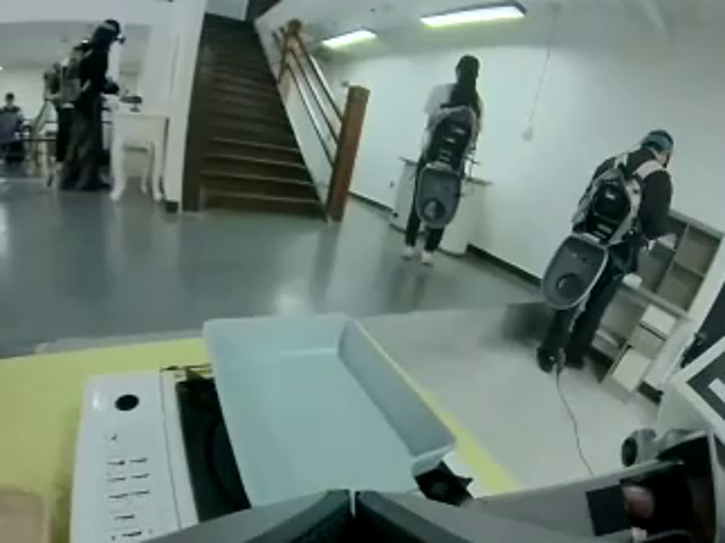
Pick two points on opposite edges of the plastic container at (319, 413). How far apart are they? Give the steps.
True size ≈ 16.8 cm
Opposite edges: (226, 413), (418, 395)
Size in pixels = √((418 - 226)² + (413 - 395)²) = 193 px
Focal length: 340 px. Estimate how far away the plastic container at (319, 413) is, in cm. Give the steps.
Depth = focal length · true size / size in pixels = 340 · 16.8 / 193 = 29.6 cm
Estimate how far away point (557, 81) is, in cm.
228.5
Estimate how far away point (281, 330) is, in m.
0.34
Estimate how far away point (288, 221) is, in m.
2.81
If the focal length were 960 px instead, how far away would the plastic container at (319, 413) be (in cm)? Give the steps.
Depth = focal length · true size / size in pixels = 960 · 16.8 / 193 = 83.6 cm
